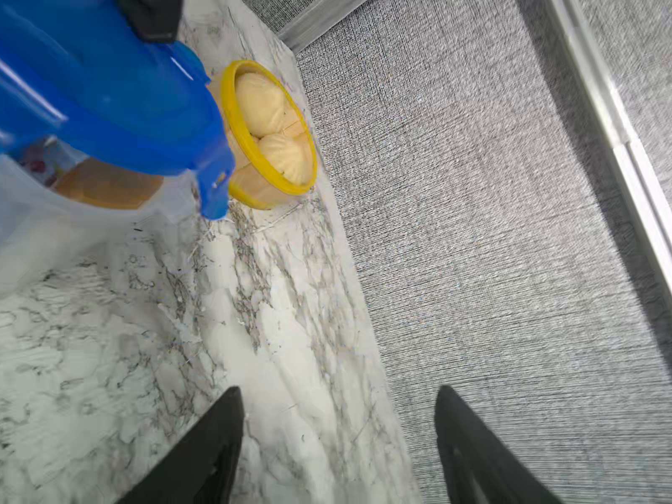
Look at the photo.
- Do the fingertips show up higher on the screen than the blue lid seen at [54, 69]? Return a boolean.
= False
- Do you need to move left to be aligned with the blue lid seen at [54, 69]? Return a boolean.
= True
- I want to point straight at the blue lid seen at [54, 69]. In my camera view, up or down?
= up
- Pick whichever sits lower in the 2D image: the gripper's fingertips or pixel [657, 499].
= Pixel [657, 499]
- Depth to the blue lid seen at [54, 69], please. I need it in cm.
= 8.1
